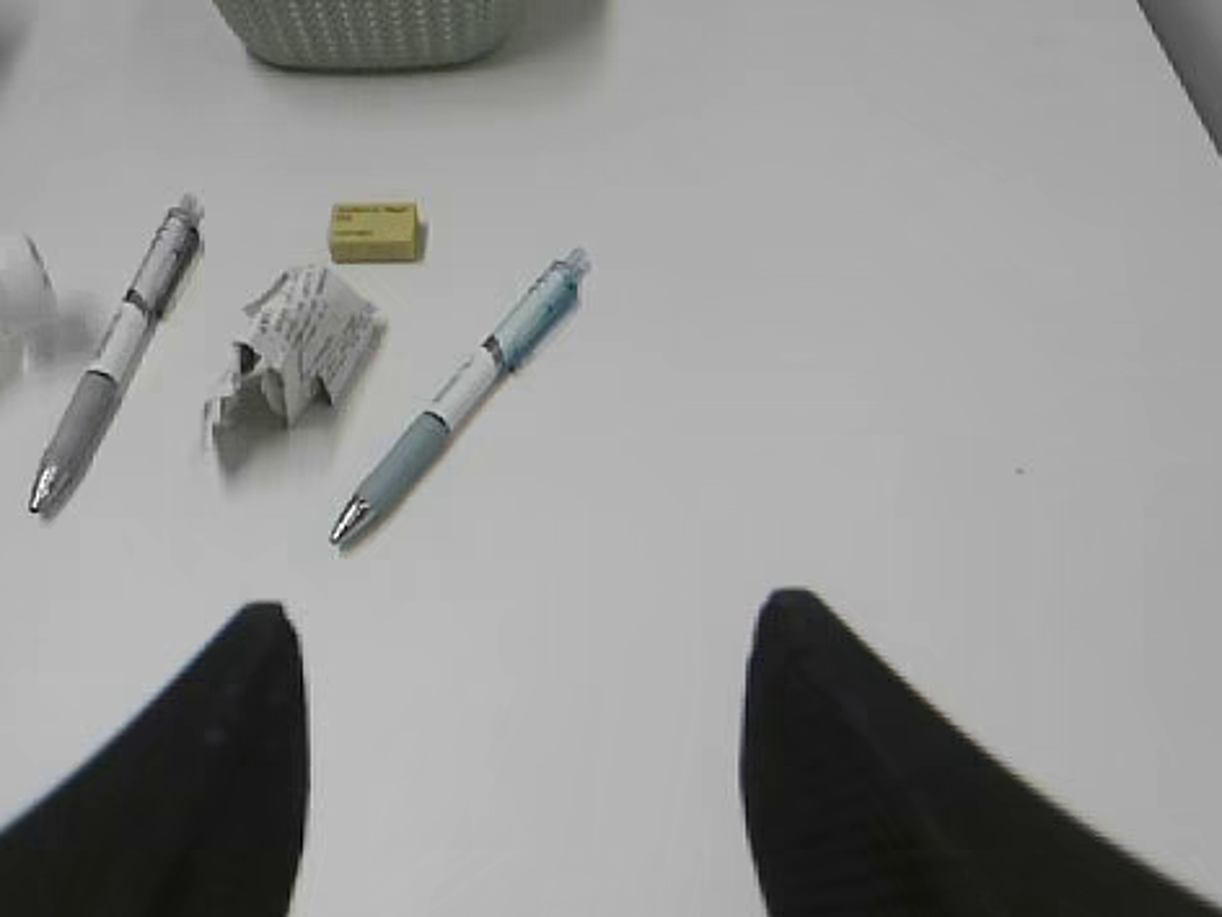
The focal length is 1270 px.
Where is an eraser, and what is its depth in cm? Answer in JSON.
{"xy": [366, 231], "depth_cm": 46.8}
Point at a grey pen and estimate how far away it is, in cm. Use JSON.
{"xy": [148, 301], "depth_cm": 45.4}
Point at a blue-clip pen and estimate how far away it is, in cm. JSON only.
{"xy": [511, 345], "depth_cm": 43.4}
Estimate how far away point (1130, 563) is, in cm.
37.9
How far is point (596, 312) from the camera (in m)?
0.450
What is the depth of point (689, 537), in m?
0.392
